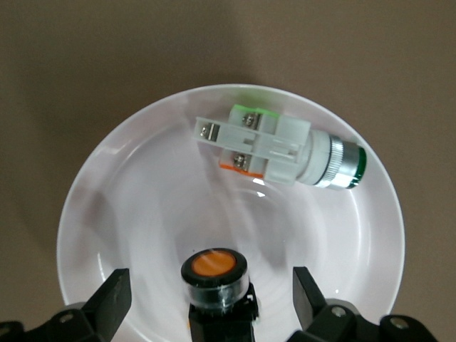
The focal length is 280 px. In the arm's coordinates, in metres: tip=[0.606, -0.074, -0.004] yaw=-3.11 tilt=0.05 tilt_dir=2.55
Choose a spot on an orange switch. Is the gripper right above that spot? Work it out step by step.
Orange switch: at (212, 273)
Where the gripper would land: (211, 272)
Gap right in the picture ≈ 0.000 m
Gap up in the picture ≈ 0.015 m
Picture right, in the arm's axes = (cos(yaw), sin(yaw)) = (cos(-3.11), sin(-3.11)) = (-1.000, -0.032)
Picture up, in the arm's axes = (-sin(yaw), cos(yaw)) = (0.032, -1.000)
Move = gap right × picture right + gap up × picture up = 0.000 × (-1.000, -0.032) + 0.015 × (0.032, -1.000) = (0.000, -0.015) m
Target = tip + move = (0.606, -0.074) + (0.000, -0.015) = (0.606, -0.089) m
Distance to move = √(0.000² + (-0.015)²) = 0.015 m
Lined up (within 0.02 m)? 0.015 < 0.02, so yes
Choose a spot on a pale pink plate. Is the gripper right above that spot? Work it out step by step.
Pale pink plate: at (128, 207)
Where the gripper would land: (211, 272)
Gap right in the picture ≈ -0.046 m
Gap up in the picture ≈ 0.041 m
Picture right, in the arm's axes = (cos(yaw), sin(yaw)) = (cos(-3.11), sin(-3.11)) = (-1.000, -0.032)
Picture up, in the arm's axes = (-sin(yaw), cos(yaw)) = (0.032, -1.000)
Move = gap right × picture right + gap up × picture up = -0.046 × (-1.000, -0.032) + 0.041 × (0.032, -1.000) = (0.047, -0.040) m
Target = tip + move = (0.606, -0.074) + (0.047, -0.040) = (0.653, -0.114) m
Distance to move = √(0.047² + (-0.040)²) = 0.062 m
Lined up (within 0.02 m)? 0.062 ≥ 0.02, so no
